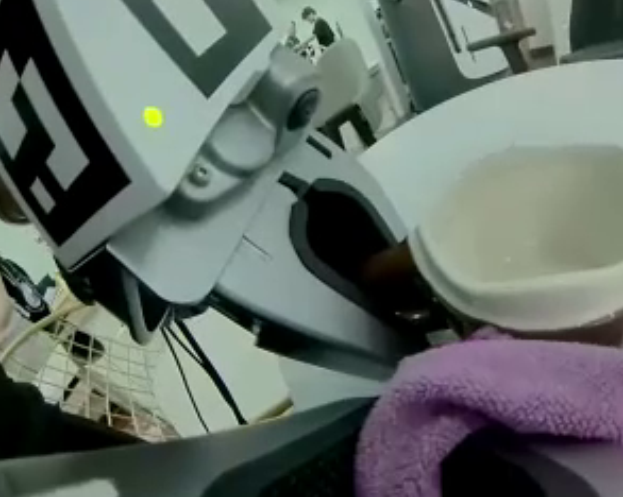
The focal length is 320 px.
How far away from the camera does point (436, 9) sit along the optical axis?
1.64 meters

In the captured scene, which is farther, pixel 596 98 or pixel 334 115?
pixel 334 115

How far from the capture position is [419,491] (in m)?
0.07

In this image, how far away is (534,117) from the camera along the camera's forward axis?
0.843ft

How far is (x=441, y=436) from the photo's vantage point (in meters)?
0.07

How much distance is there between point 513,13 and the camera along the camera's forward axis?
2.14 m

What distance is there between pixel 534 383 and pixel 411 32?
2.39 meters

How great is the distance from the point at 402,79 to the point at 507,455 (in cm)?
273.5

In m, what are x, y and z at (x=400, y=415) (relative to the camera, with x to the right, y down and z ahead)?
(0.022, 0.046, 0.080)

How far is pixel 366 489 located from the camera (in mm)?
80

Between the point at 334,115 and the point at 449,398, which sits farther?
the point at 334,115

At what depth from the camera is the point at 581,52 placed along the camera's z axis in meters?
0.40

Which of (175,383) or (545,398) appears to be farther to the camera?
(175,383)

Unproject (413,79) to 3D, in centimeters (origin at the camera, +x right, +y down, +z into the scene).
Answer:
(68.1, -123.4, 208.1)

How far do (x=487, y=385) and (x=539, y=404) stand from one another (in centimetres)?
1.4

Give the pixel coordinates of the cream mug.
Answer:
[541, 232]

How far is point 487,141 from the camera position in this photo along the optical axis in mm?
271
